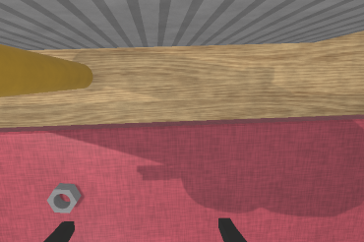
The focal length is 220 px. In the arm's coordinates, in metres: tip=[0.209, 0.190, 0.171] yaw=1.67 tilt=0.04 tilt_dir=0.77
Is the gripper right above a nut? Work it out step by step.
Nut: at (59, 201)
Where the gripper would land: (150, 160)
Gap right in the image ≈ -0.096 m
Gap up in the image ≈ -0.041 m
Image right, in the arm's axes = (cos(yaw), sin(yaw)) = (cos(1.67), sin(1.67)) = (-0.099, 0.995)
Image up, in the arm's axes = (-sin(yaw), cos(yaw)) = (-0.995, -0.099)
Move = gap right × image right + gap up × image up = -0.096 × (-0.099, 0.995) + (-0.041) × (-0.995, -0.099) = (0.050, -0.091) m
New position = tip + move = (0.209, 0.190) + (0.050, -0.091) = (0.259, 0.099) m
Length of the move = √(0.050² + (-0.091)²) = 0.104 m
Lined up (within 0.02 m)? 0.104 ≥ 0.02, so no
